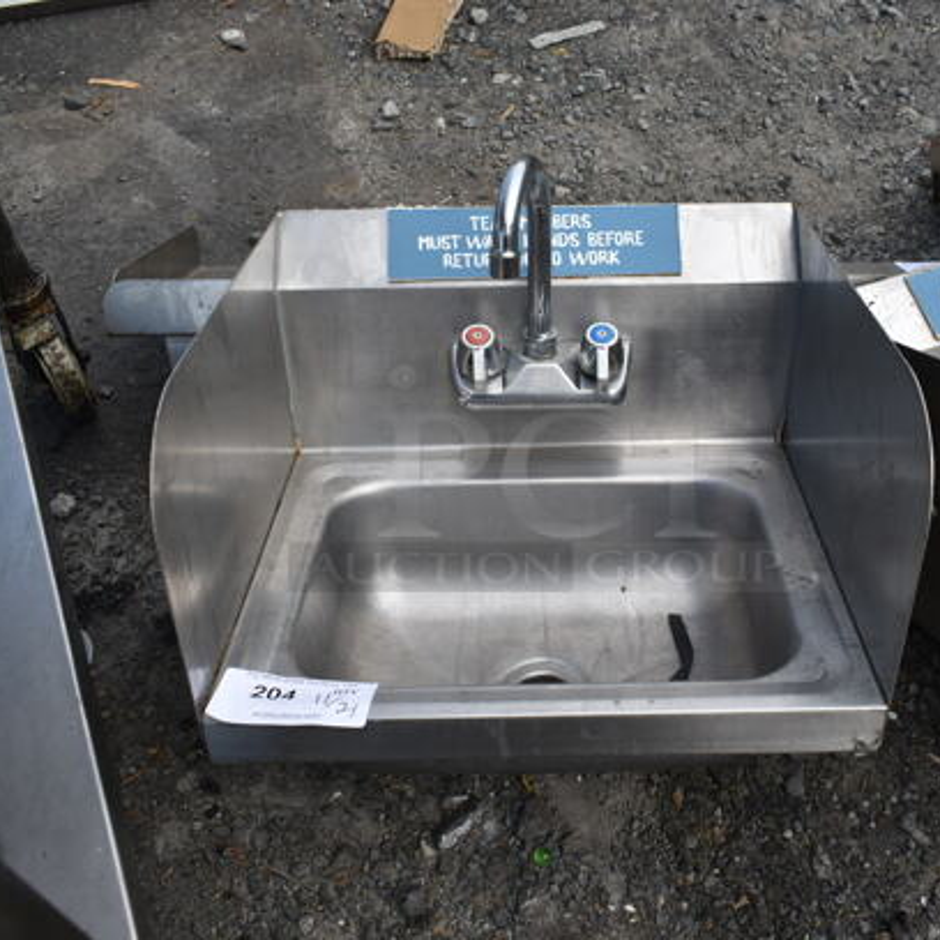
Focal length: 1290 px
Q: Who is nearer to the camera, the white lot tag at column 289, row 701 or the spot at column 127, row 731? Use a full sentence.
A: Between the white lot tag at column 289, row 701 and the spot at column 127, row 731, the lens is nearest to the white lot tag at column 289, row 701.
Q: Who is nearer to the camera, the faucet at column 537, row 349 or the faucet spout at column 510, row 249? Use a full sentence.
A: Between the faucet at column 537, row 349 and the faucet spout at column 510, row 249, the lens is nearest to the faucet spout.
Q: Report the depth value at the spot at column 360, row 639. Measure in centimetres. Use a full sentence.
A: Looking through the camera, the spot at column 360, row 639 is about 108.9 centimetres away.
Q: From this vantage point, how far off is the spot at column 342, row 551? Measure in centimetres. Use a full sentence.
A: The z-distance from the camera to the spot at column 342, row 551 is 110.4 centimetres.
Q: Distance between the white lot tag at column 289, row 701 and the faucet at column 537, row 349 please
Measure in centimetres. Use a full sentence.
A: Between the white lot tag at column 289, row 701 and the faucet at column 537, row 349, the distance is 33.9 centimetres.
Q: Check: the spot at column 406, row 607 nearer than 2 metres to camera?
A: Yep
